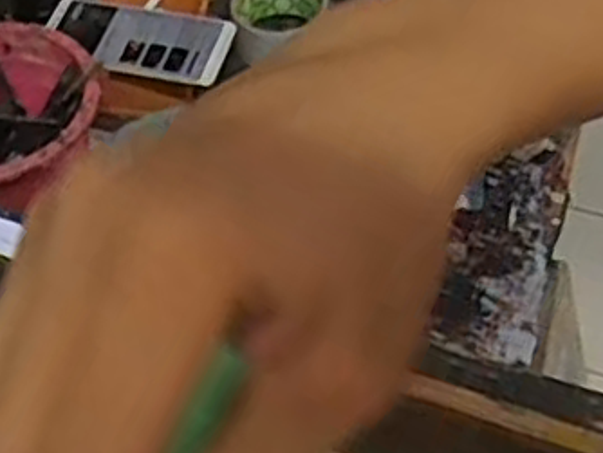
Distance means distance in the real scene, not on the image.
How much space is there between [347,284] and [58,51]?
2.135 feet

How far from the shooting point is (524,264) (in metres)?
0.802

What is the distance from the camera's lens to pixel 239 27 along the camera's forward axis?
2.928ft

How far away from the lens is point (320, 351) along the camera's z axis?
0.647ft

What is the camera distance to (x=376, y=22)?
24.6 cm

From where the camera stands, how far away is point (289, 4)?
0.987 metres

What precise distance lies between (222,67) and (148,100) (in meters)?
0.081

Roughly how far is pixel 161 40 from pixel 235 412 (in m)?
0.712

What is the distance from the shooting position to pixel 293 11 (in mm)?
993

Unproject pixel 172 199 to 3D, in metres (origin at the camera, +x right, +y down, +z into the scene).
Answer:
(-0.022, -0.005, 0.181)

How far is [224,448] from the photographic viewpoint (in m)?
0.201

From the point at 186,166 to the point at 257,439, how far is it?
0.172 feet

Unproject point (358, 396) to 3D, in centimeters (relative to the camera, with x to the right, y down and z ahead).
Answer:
(1.0, 3.1, 20.3)

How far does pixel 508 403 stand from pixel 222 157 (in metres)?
0.409

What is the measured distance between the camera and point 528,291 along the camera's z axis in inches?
31.13

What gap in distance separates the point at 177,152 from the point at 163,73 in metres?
0.688

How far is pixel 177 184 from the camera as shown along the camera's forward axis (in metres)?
0.184

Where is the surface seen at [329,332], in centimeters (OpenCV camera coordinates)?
(0.5, 1.9, 19.7)
